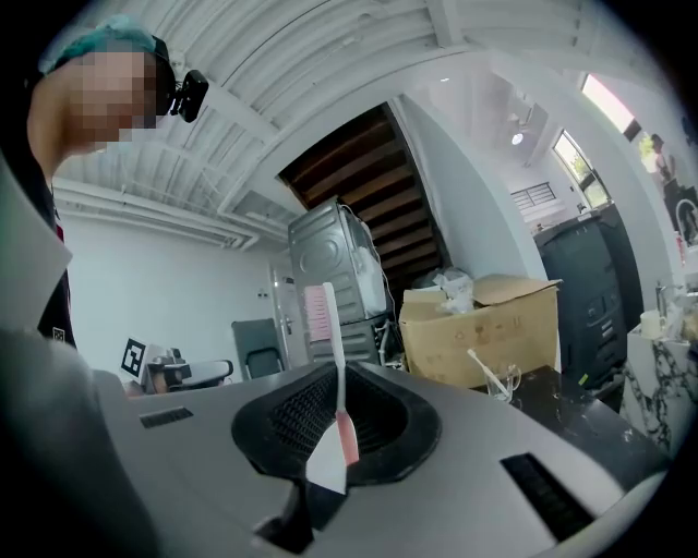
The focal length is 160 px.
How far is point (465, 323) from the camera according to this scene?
0.439 metres

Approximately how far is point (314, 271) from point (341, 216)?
415 mm

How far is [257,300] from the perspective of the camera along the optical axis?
2306 mm

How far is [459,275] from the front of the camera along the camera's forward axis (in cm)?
60.6

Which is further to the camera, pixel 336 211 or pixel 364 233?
pixel 364 233

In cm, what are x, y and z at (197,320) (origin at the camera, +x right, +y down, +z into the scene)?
(-174.3, 49.5, 147.5)

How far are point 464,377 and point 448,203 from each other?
1489mm

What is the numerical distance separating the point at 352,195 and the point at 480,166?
136.4cm

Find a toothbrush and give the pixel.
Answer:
(337,347)

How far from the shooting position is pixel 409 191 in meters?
1.691

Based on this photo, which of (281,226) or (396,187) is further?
(281,226)

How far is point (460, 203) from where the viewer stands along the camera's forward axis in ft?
3.467

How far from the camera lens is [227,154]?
1185 mm

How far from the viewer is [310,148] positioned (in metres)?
1.447

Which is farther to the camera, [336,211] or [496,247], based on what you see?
[336,211]

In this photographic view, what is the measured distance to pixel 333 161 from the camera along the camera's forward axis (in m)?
1.492

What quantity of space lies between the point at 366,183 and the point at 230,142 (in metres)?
1.475

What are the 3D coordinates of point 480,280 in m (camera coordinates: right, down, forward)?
(0.708, 0.013, 0.752)
